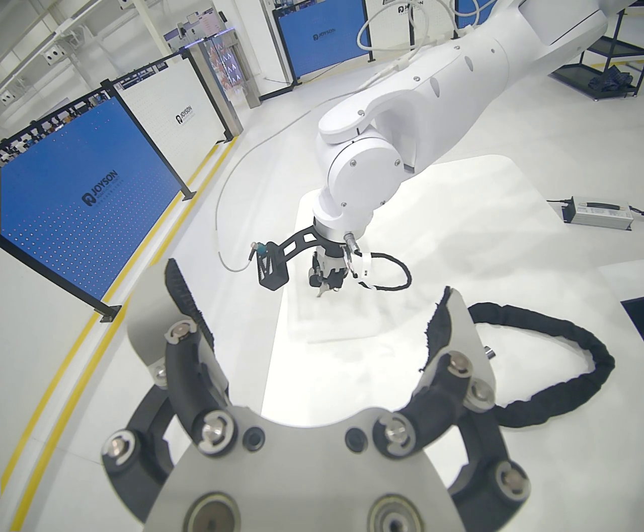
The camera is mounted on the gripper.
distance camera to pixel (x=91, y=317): 67.2 inches.
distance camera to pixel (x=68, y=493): 37.7 inches.
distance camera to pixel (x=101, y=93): 71.8 inches.
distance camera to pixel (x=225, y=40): 147.1 inches.
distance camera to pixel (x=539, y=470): 10.3 inches.
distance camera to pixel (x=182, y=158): 108.0 inches.
